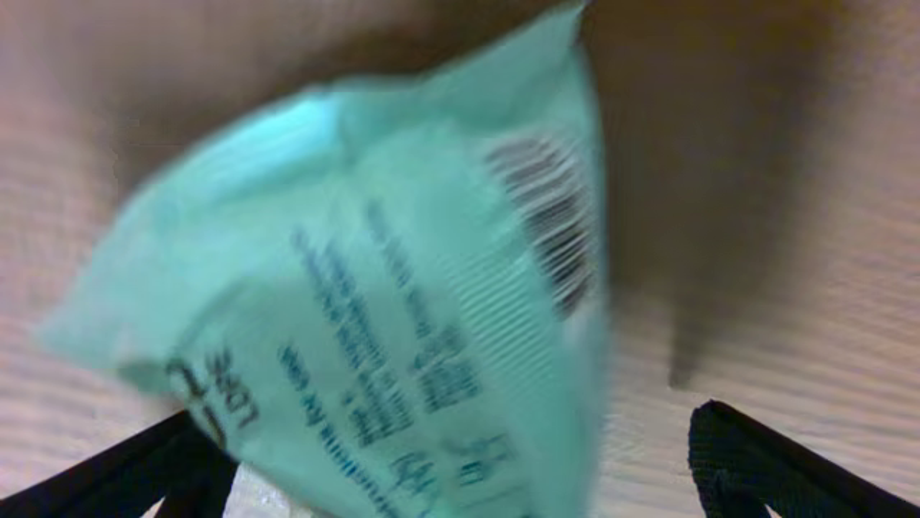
how much do i slide the jaws over and up or down so they're lined up on the mint green packet at (339, 285)
Answer in metres. Round it.
Left by 0.01 metres / up by 0.05 metres
